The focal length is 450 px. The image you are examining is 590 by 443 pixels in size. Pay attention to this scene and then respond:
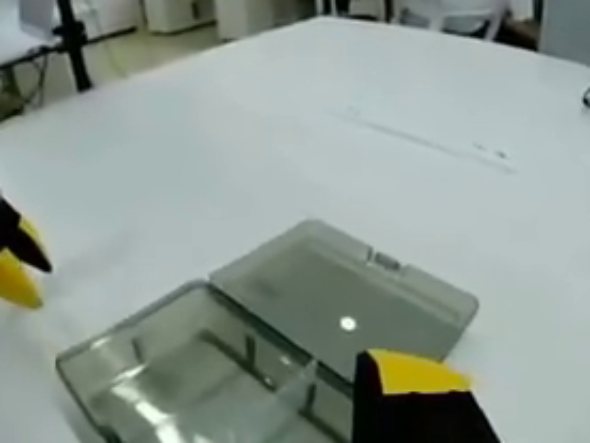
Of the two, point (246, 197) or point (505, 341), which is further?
point (246, 197)

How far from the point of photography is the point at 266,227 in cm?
42.8

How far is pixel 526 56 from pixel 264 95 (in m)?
0.634

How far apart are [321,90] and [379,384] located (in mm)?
651

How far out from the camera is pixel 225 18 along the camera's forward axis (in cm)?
381.4

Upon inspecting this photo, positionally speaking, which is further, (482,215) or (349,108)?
(349,108)

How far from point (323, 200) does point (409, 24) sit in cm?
193.9

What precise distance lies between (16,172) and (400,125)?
1.747ft

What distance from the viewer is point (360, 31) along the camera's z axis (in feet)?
3.586

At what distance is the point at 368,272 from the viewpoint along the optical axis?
341mm

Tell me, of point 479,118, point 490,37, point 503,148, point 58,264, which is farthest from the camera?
point 490,37

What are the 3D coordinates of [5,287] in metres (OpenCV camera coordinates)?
(-0.177, 0.048, 0.241)

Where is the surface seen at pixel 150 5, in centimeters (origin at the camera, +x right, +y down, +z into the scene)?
(-150.6, -238.0, 438.1)

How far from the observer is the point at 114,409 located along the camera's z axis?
0.259 metres

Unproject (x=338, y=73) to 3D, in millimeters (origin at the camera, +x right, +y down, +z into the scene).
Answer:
(89, -264, 802)

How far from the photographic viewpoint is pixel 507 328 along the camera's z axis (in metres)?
0.315

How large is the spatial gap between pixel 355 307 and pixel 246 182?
23.0cm

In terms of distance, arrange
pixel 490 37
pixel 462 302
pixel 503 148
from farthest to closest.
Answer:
pixel 490 37
pixel 503 148
pixel 462 302

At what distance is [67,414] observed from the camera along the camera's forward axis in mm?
253

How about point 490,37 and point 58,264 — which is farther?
point 490,37

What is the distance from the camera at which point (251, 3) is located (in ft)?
11.943

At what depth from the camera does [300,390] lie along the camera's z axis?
24.9 centimetres

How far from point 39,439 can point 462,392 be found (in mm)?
248
